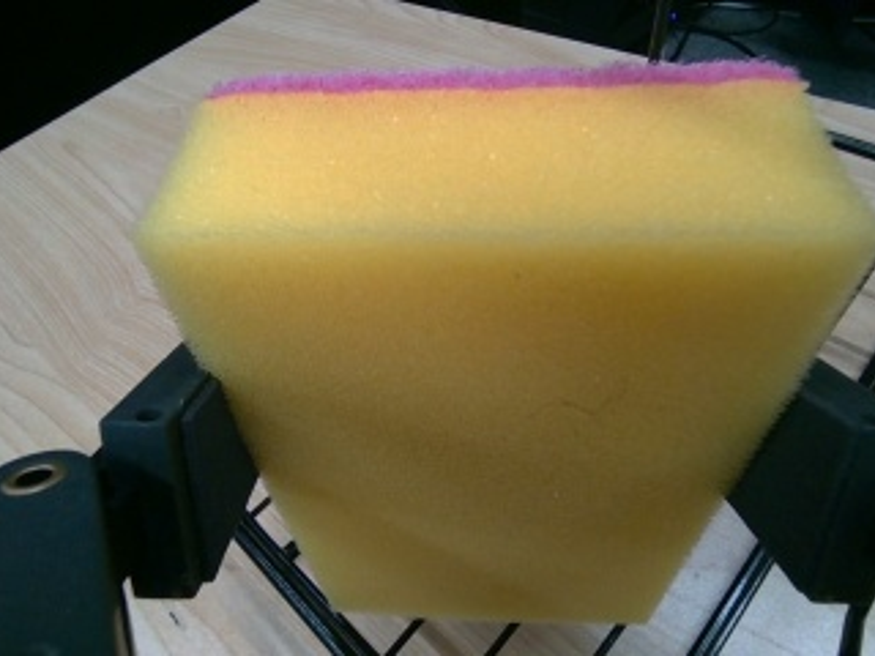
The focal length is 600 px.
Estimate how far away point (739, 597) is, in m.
0.159
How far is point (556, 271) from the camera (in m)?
0.047
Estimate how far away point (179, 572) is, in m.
0.066
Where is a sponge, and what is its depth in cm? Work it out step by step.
Location: (509, 370)
Edge pixels: (199, 360), (825, 337)
Size in the image = √((825 - 199)² + (360 - 337)²) = 626 px
Physical size ≈ 5.9 cm
Depth = focal length × physical size / size in the image = 600 × 5.9 / 626 = 5.7 cm
